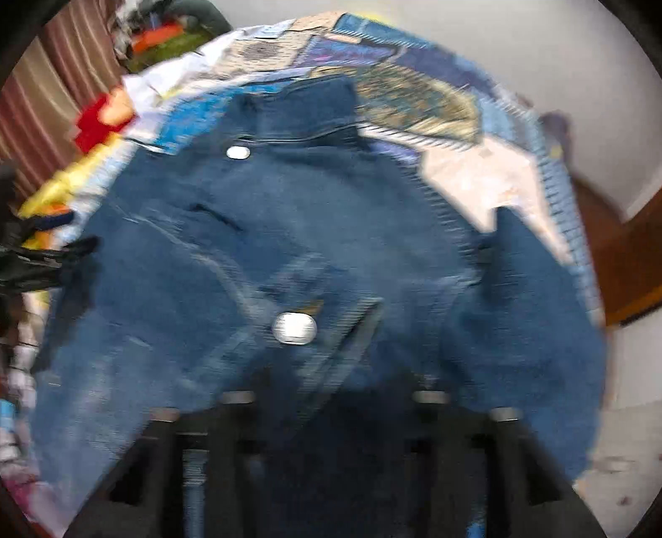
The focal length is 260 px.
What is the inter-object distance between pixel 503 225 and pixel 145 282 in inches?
10.19

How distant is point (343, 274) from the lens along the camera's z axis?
0.16m

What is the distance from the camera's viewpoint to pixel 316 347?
128mm

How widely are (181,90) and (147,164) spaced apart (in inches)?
9.71

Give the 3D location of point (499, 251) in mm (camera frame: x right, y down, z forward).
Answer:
(92, -10, 120)

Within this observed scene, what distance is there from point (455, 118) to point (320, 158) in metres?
0.20

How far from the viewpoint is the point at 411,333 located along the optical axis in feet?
0.42

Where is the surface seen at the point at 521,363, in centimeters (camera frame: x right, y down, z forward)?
(8.8, 4.2, 8.9)

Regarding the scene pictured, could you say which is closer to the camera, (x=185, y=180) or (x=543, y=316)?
(x=543, y=316)

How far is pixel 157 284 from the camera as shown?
170mm

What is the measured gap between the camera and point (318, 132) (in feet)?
0.75

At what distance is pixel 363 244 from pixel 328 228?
0.03 meters

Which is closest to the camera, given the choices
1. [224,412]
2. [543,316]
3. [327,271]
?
[224,412]

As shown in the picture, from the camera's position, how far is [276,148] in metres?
0.25

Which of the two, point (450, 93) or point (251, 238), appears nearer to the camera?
point (251, 238)

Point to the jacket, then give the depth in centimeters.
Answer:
(288,232), 18.3 centimeters

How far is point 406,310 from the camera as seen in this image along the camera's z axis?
0.462 feet

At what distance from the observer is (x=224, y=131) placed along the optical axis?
0.876ft
